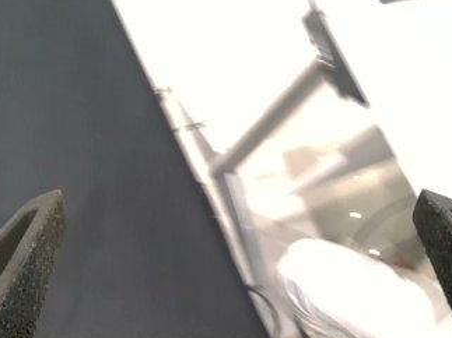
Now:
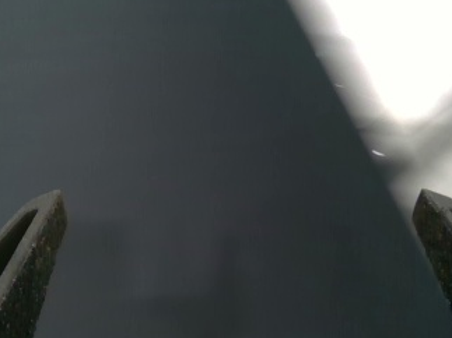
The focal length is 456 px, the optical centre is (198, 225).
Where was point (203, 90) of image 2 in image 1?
[32, 172]
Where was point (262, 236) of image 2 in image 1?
[96, 298]
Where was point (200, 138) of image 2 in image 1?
hidden
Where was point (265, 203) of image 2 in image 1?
[95, 268]
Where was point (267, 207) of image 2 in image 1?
[98, 271]
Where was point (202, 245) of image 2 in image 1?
[48, 317]
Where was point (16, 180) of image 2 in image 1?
out of view
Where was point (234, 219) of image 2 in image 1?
[72, 289]
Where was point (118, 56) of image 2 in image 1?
out of view
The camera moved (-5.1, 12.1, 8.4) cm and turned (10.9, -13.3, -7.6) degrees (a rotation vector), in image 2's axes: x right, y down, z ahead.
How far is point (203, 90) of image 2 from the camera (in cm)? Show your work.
In image 1: (32, 172)
Lens distortion: small
With the camera's turn undone = (32, 172) rotated by (-10.9, 13.3, 7.6) degrees = (147, 246)
Shift in y = 246 − 90 = 156 px
Pixels from centre = 246 − 225 = 21 px
Depth = (focal length × move down − pixels from centre × move ahead) ÷ shift = (456 × 12.1 − 21 × 8.4) ÷ 156 = (5517.6 − 176.4) ÷ 156 = 5341.2 ÷ 156 = 34.2 cm
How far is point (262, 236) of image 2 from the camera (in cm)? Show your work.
In image 1: (96, 298)
Lens distortion: small
With the camera's turn undone = (96, 298) rotated by (-10.9, 13.3, 7.6) degrees = (187, 380)
Shift in y = 380 − 236 = 144 px
Pixels from centre = 380 − 225 = 155 px
Depth = (focal length × move down − pixels from centre × move ahead) ÷ shift = (456 × 12.1 − 155 × 8.4) ÷ 144 = (5517.6 − 1302) ÷ 144 = 4215.6 ÷ 144 = 29.3 cm
